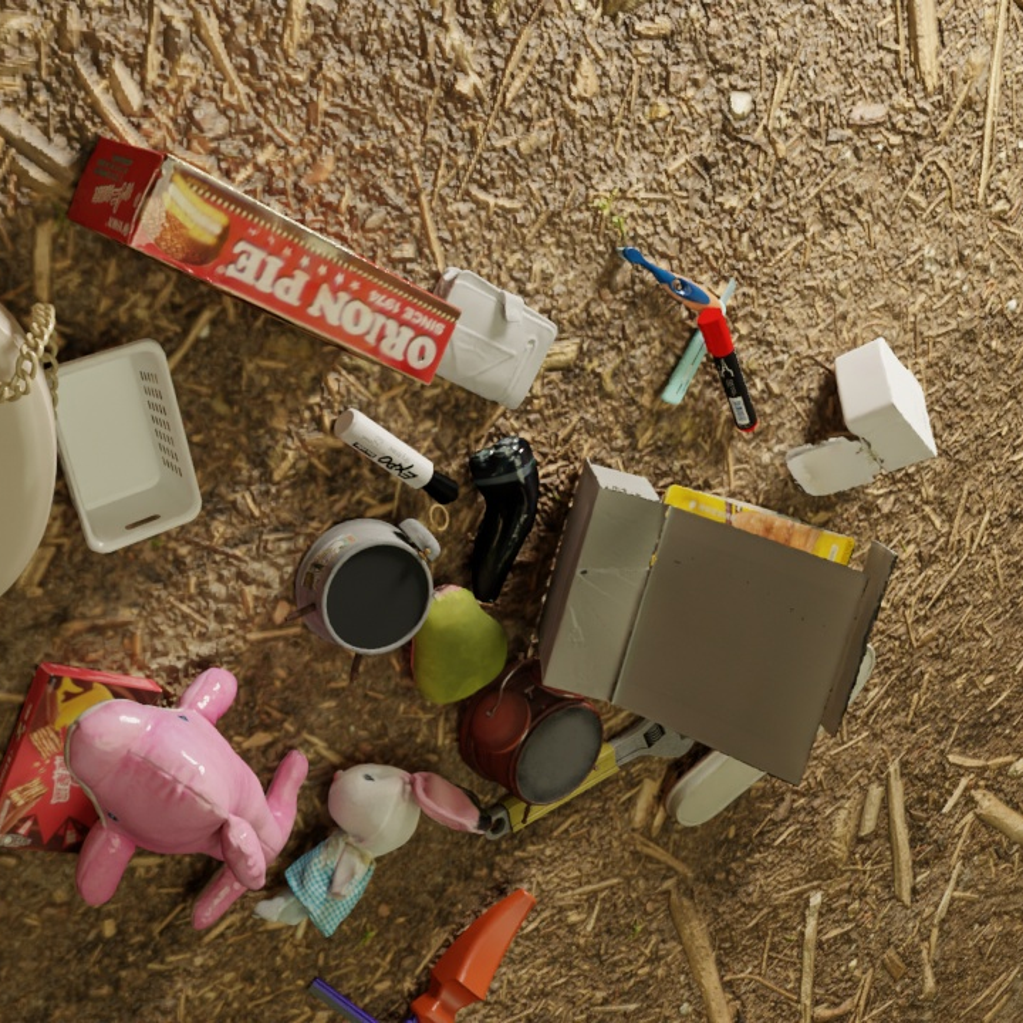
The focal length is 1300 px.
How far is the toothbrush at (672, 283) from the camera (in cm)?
112.1
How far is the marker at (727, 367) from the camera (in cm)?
118.4
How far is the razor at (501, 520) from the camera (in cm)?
106.9
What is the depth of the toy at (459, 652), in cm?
107.4
